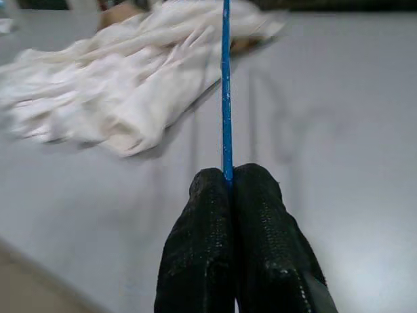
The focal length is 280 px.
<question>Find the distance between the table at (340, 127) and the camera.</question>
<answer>The distance from the camera to the table at (340, 127) is 29.1cm.</answer>
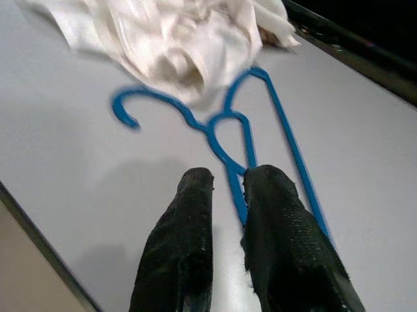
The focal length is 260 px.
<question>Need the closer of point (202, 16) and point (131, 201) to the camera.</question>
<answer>Out of point (202, 16) and point (131, 201), closest to the camera is point (131, 201).</answer>
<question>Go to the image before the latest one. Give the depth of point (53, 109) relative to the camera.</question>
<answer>The camera is separated from point (53, 109) by 32.5cm.</answer>
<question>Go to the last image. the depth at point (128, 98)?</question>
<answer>The depth of point (128, 98) is 22.9cm.</answer>
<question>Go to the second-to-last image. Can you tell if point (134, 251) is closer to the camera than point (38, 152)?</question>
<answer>Yes.</answer>
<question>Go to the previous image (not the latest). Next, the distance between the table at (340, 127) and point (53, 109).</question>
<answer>The real-world distance between the table at (340, 127) and point (53, 109) is approximately 33.0cm.</answer>
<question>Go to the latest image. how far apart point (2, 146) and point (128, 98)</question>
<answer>Point (2, 146) and point (128, 98) sit about 10.0cm from each other.</answer>
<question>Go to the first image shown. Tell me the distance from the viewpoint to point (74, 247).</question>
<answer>The z-distance from the camera to point (74, 247) is 20.3cm.</answer>
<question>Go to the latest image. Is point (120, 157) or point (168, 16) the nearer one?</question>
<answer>Of point (120, 157) and point (168, 16), the shallower in depth is point (120, 157).</answer>
